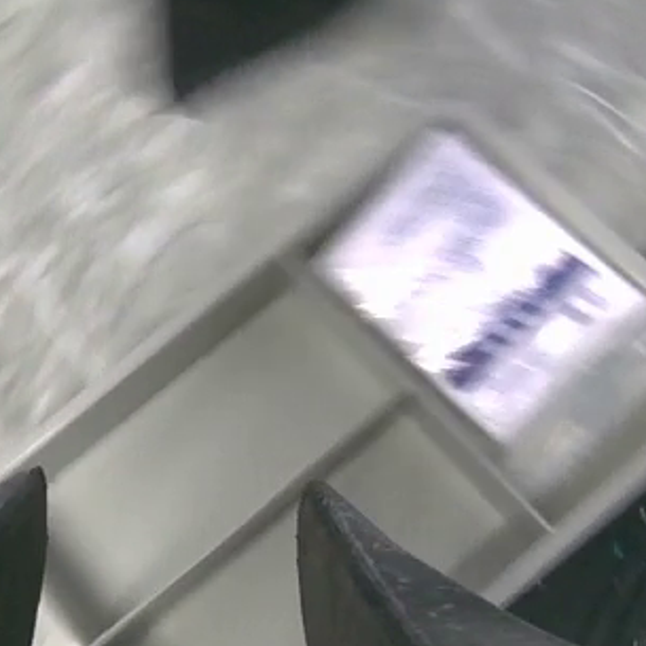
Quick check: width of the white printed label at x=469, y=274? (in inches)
Around 3.6 in across.
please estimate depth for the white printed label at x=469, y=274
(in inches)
It's 11.3 in away.
